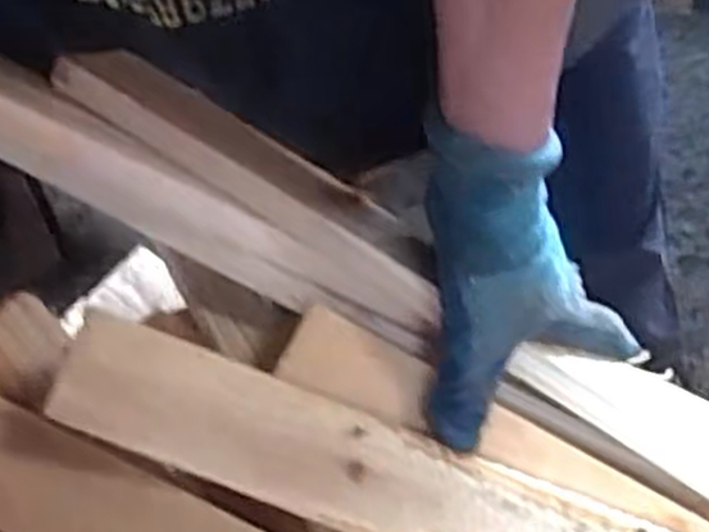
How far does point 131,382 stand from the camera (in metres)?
0.452

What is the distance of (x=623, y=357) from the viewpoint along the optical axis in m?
0.494

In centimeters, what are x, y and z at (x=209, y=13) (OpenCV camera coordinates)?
(-7.9, -14.2, 58.6)

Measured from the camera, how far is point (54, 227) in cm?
93.9

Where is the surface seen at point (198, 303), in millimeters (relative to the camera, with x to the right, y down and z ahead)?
(-76, 19, 515)

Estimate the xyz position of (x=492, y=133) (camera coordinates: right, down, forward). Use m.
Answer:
(0.056, -0.053, 0.397)

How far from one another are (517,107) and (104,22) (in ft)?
0.770

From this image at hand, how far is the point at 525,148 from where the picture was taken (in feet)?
1.308

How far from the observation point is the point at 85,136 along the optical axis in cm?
47.4

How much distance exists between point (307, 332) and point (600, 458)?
150mm

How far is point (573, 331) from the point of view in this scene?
0.462 meters

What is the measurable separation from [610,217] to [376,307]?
20.5 centimetres

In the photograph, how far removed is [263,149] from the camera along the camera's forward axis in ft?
1.668

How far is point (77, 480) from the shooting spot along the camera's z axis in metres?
0.474

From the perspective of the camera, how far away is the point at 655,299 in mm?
642
